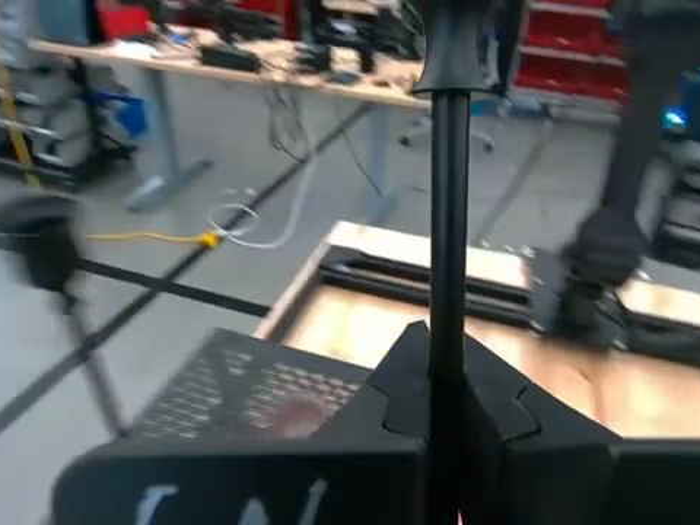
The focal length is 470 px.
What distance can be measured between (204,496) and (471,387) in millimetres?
47

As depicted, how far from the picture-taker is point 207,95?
4.168 m

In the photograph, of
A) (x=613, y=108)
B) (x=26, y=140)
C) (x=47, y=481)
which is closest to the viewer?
(x=47, y=481)

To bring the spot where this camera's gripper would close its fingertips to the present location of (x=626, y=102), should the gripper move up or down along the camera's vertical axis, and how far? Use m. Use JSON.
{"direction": "up", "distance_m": 0.197}

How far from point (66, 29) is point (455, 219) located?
2.605 m

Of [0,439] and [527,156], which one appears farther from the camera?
[527,156]

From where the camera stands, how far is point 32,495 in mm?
1309

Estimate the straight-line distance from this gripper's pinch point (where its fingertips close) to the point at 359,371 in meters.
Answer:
0.292

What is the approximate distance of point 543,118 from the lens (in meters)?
4.236

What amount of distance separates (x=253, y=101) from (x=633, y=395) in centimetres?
410.4

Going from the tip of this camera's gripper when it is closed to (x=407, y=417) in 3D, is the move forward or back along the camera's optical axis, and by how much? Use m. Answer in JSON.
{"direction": "back", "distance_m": 0.044}

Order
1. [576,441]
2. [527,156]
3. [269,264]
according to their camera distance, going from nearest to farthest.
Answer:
1. [576,441]
2. [269,264]
3. [527,156]

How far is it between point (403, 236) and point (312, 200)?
1972mm

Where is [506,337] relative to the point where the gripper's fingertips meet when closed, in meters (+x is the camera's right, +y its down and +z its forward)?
(0.193, 0.082, 0.515)

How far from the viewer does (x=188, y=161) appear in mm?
3045

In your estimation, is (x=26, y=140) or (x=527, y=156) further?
(x=527, y=156)

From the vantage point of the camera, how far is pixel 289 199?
2.753 meters

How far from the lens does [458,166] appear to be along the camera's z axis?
7.8cm

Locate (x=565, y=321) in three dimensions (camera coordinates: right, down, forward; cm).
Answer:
(29.3, 8.1, 61.8)

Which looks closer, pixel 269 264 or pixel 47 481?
pixel 47 481

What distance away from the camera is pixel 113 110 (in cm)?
294.1

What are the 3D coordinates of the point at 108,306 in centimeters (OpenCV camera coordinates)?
(-94.5, 17.6, 194.4)

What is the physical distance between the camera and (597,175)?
3.272 m

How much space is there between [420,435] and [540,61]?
460.1 cm

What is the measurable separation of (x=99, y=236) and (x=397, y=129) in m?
2.187

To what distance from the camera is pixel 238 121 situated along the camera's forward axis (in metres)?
3.723

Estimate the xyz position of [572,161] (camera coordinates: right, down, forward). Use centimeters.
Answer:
(169.4, -77.2, 345.6)
